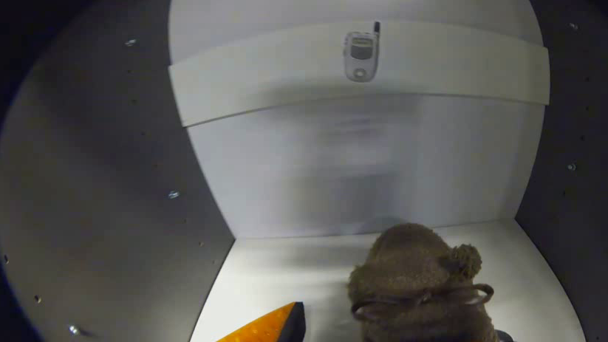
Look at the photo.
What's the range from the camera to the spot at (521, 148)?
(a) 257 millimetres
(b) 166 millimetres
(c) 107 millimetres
(b) 166 millimetres

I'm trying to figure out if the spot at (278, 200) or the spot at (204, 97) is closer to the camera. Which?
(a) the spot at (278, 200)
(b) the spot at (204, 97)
(b) the spot at (204, 97)

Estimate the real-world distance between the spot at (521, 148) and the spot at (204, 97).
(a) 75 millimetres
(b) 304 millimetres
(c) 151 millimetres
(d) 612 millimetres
(b) 304 millimetres

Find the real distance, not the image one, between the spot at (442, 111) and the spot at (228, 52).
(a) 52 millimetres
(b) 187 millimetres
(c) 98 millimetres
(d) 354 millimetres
(b) 187 millimetres

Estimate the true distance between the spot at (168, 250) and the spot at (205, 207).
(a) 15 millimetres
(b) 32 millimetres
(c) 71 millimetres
(c) 71 millimetres

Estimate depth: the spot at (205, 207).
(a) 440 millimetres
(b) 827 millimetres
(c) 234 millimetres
(c) 234 millimetres

